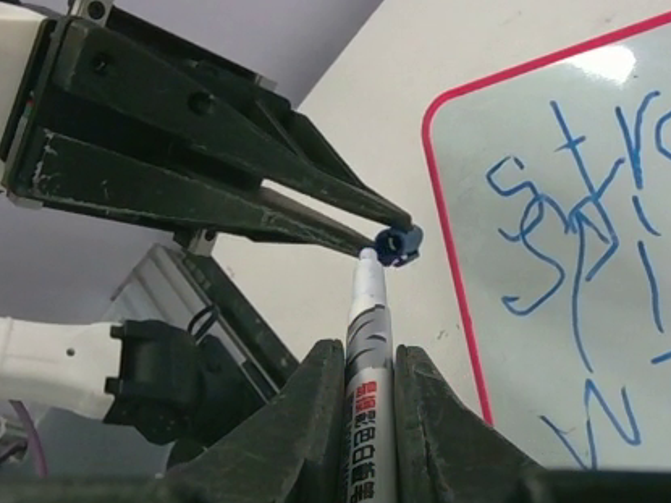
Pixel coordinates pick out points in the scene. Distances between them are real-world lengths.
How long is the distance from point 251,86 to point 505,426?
0.885ft

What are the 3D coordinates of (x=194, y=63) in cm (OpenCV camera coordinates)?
(-5.2, -7.0, 26.8)

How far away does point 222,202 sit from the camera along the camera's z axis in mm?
245

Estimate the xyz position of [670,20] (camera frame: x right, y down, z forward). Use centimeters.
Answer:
(17.5, -12.1, 35.7)

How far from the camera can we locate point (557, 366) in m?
0.408

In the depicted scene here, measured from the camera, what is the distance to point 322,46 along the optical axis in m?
0.867

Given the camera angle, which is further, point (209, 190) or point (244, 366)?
point (244, 366)

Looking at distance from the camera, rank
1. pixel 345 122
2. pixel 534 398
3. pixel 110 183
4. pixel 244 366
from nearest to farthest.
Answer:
pixel 110 183
pixel 534 398
pixel 244 366
pixel 345 122

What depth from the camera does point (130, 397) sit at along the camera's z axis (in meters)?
0.554

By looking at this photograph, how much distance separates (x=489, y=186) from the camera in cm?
42.3

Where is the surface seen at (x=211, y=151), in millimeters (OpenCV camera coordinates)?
(-41, -33, 239)

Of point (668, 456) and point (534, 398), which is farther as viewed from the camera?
point (534, 398)

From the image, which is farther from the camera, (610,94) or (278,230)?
(610,94)

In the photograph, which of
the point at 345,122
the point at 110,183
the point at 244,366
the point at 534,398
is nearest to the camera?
the point at 110,183

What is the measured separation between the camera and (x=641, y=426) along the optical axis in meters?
0.383

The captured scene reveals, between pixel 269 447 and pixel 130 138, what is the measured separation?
0.175 metres

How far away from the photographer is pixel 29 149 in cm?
22.9

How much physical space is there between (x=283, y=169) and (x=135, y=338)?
379 millimetres

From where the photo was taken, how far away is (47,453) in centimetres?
81.9

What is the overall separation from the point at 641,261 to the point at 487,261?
0.091 meters

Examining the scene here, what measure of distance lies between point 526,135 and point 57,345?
1.249 ft

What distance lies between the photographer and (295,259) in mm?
727

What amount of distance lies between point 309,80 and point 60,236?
347 mm
